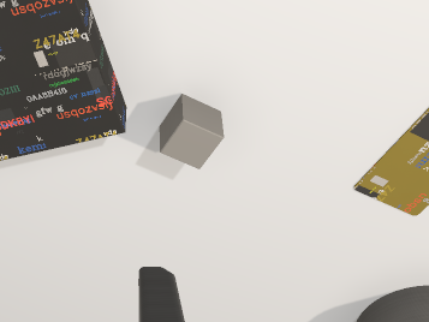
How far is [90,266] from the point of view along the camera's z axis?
561 millimetres

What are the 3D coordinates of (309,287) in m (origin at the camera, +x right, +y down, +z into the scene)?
(0.071, 0.097, 0.588)

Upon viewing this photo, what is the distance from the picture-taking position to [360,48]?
0.459 m

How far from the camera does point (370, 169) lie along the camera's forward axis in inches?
20.35

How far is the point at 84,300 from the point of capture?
586 millimetres

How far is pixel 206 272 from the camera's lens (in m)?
0.572

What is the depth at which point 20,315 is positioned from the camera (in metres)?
0.593

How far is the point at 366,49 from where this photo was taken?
46.0 centimetres

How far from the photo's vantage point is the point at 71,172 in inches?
19.82

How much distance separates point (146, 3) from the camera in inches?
16.94
